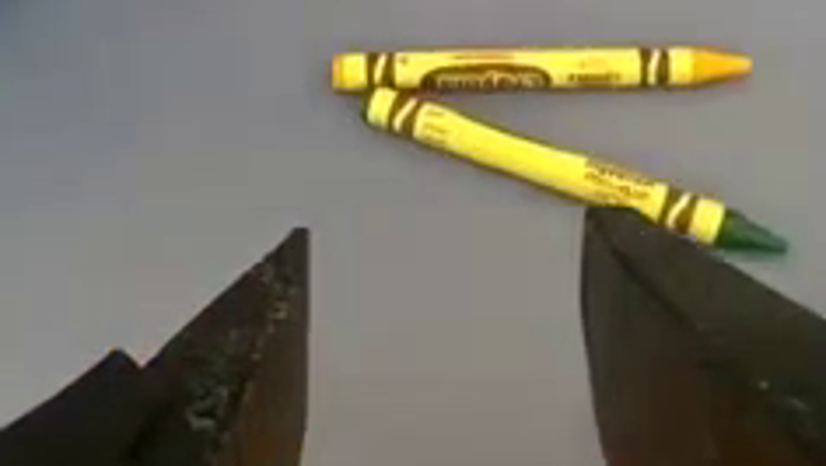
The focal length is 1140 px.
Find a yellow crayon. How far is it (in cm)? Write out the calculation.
Position in the image: (579, 176)
Edge pixels: (366, 101), (786, 248)
Apparent size = sqrt((786 - 366)^2 + (248 - 101)^2) = 445 px
Actual size ≈ 9.1 cm
Depth = focal length * actual size / apparent size = 1140 * 9.1 / 445 = 23.3 cm
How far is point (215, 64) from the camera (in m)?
0.27
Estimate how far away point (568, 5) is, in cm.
26.7
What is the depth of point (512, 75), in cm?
25.2
